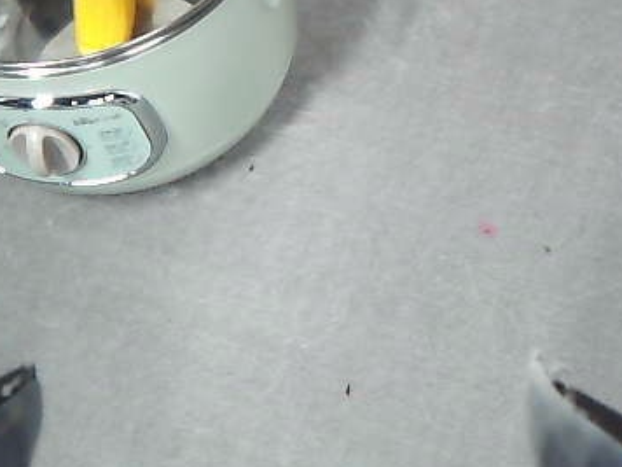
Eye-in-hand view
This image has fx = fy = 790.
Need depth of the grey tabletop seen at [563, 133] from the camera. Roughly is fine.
around 514mm
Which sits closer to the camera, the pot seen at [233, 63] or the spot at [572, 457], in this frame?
the spot at [572, 457]
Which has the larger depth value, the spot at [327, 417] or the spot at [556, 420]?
the spot at [327, 417]
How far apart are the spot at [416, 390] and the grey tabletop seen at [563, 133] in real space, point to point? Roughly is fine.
around 199mm
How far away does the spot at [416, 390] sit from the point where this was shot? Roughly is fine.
around 440mm
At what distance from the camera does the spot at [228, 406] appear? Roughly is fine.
around 443mm
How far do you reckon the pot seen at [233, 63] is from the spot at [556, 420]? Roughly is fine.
around 351mm
